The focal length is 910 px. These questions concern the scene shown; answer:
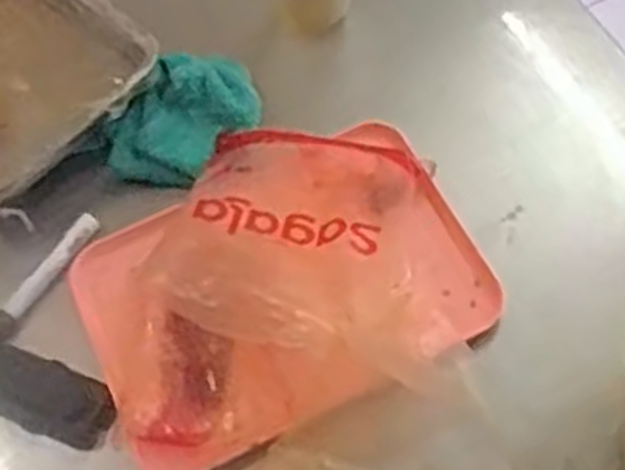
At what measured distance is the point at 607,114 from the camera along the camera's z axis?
0.77 m

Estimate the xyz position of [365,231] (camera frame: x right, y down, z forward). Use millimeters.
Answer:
(41, -2, 708)

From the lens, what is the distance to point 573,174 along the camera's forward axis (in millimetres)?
739

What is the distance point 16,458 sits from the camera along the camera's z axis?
69.4 cm

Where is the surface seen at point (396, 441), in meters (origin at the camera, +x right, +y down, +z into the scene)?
(0.063, 0.154, 0.678)

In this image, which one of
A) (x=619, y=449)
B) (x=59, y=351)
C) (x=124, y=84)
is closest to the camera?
(x=619, y=449)

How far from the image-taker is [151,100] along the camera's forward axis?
0.80 meters

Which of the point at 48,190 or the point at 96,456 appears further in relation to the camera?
the point at 48,190

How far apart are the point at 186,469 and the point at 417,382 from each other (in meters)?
0.18

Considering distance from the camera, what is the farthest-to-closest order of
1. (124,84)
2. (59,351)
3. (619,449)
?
(124,84) > (59,351) > (619,449)

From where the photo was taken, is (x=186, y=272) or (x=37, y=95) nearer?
(x=186, y=272)

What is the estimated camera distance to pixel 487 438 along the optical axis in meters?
0.68

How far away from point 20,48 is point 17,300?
250mm

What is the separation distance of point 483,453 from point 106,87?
1.429 ft

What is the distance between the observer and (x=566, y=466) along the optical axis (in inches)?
25.85

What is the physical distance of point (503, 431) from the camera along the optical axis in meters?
0.68

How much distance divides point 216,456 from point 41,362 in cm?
15.8

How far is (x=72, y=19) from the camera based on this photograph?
84.3cm

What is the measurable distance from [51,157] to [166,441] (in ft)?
0.87

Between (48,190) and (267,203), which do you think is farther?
(48,190)

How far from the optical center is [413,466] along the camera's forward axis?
2.212 feet

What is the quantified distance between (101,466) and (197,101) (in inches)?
12.38

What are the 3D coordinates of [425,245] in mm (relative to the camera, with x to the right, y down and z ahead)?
(89, 9, 712)
